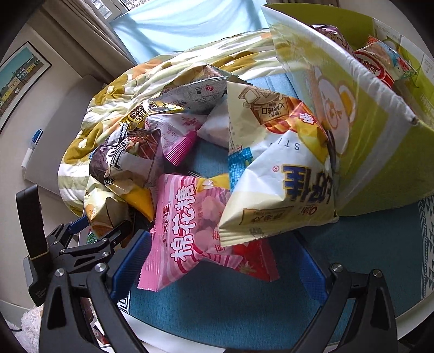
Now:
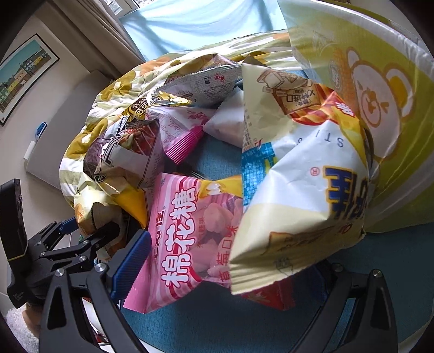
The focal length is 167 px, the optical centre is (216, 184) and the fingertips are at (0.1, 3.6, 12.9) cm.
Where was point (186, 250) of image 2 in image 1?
[189, 232]
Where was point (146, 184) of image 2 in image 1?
[150, 184]
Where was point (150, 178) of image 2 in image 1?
[154, 179]
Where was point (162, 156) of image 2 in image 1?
[162, 159]
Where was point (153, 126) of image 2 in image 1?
[155, 135]
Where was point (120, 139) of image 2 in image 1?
[126, 146]
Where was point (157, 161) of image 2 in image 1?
[159, 164]
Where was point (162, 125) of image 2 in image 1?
[161, 133]
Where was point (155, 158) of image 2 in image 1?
[157, 161]
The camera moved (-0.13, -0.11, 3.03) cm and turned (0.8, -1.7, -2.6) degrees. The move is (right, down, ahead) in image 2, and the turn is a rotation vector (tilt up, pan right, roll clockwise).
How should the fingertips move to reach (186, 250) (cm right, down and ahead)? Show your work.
In image 1: (189, 232)
Lens distortion: too large to triangulate
Depth by eye ~ 9.0 cm
Right of the camera ~ -1.8 cm
Down from the camera ~ 3.8 cm
From the fingertips = (right, down, depth) - fingertips = (-1.8, 3.8, 9.0) - (0.1, 3.6, 12.9) = (-1.9, 0.2, -3.9) cm
Between the fingers? maybe
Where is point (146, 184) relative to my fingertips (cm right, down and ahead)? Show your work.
In image 1: (150, 184)
Lens distortion: small
Corrected for the turn = (150, 184) rotated by (-0.8, 1.7, 2.6) degrees = (156, 183)
Parallax in x = 156 - 146 = 10 px
Pixels from centre = 156 - 216 = -60 px
Depth = (focal length * move right - pixels from centre * move ahead) / parallax = (167 * (-0.13) - (-60) * 3.03) / 10 = (-21.71 - (-181.8)) / 10 = 160.09 / 10 = 16.0 cm
Right of the camera ~ -7.2 cm
Down from the camera ~ 0.0 cm
From the fingertips = (right, down, depth) - fingertips = (-7.2, 0.0, 16.0) - (0.1, 3.6, 12.9) = (-7.3, -3.6, 3.1) cm
Between the fingers? no
